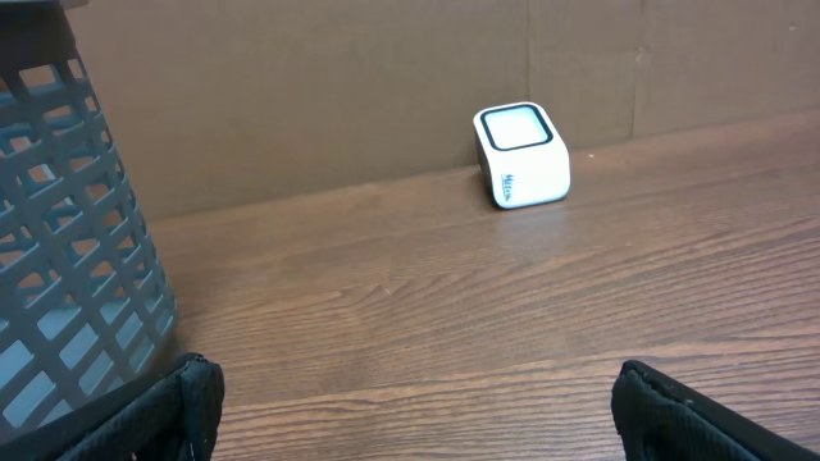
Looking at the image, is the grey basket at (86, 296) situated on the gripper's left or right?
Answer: left
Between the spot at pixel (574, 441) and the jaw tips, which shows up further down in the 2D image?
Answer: the spot at pixel (574, 441)
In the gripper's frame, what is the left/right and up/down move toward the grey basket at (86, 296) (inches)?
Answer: left by 7.7; down by 2.9
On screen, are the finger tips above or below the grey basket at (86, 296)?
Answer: below
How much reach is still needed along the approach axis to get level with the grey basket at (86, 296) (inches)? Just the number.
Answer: 5.3
